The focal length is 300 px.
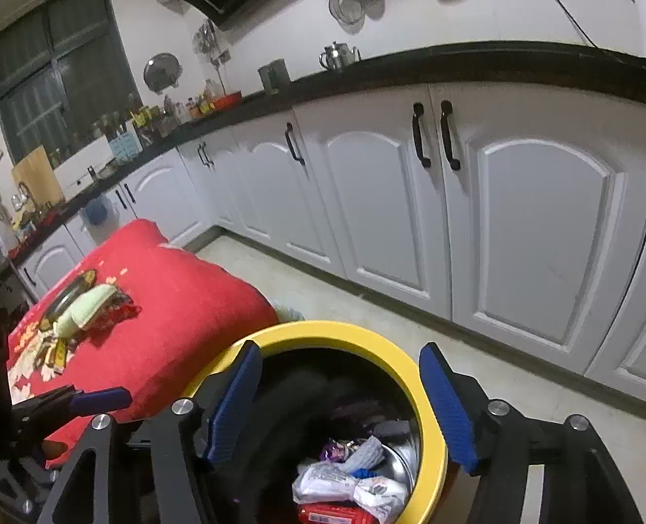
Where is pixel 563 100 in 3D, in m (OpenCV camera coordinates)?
(0.321, -0.227, 0.262)

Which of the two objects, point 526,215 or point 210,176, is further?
point 210,176

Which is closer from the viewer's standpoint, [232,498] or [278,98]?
[232,498]

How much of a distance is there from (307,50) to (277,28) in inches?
10.01

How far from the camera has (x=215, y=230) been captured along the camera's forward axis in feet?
6.15

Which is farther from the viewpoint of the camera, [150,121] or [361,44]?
[150,121]

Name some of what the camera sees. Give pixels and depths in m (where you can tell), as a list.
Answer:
- black countertop (489, 58): 0.297 m
- metal teapot (337, 56): 0.950 m
- round dark dish (63, 296)
- red wrapper (337, 520): 0.280 m
- floor (342, 304): 1.076 m

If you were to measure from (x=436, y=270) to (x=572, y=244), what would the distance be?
0.34 meters

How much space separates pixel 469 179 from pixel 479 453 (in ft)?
1.66

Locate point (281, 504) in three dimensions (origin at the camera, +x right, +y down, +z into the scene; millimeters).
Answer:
(-68, 351, 326)

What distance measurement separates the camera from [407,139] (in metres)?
0.52

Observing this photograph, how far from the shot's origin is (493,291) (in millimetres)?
569

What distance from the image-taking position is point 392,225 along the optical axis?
69.9 centimetres

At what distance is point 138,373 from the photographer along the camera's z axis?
256mm

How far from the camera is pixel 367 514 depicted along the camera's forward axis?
0.920ft

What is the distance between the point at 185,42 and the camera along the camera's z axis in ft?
5.63

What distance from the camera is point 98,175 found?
1.64 m

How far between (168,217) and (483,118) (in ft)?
5.67
